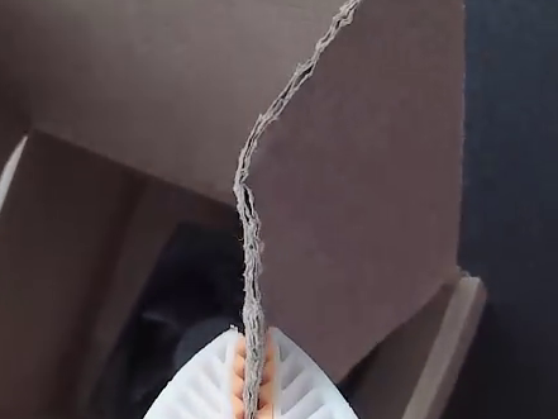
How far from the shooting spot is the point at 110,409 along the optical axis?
0.285 metres

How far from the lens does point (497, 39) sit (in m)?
0.292

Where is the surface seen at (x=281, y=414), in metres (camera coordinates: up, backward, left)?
(-0.036, -0.118, -0.001)

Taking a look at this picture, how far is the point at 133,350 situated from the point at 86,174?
0.076 m

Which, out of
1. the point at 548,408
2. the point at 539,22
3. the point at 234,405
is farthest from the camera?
the point at 539,22

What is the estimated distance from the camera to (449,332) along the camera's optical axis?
0.189 metres

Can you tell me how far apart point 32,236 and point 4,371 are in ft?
0.197

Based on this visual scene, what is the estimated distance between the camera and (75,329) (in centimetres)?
30.0

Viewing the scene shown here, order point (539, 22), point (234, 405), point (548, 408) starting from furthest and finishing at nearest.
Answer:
point (539, 22) > point (548, 408) > point (234, 405)

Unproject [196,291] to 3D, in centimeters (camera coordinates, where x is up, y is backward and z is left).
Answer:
(-3.3, -27.7, 3.3)

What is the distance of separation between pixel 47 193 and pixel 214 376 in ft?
0.537

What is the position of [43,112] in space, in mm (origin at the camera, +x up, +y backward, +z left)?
(37, -244, 86)

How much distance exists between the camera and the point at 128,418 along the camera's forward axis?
0.282 meters

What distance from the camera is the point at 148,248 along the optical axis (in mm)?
315

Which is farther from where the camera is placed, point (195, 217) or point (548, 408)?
point (195, 217)

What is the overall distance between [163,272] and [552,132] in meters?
0.175

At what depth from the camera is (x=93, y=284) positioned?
0.304 meters

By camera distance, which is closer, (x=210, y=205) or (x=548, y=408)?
(x=548, y=408)

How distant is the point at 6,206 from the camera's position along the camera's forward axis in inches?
9.71

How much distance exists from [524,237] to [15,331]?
0.701 ft

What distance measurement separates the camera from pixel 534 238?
0.887 feet

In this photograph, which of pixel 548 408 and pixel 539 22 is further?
pixel 539 22
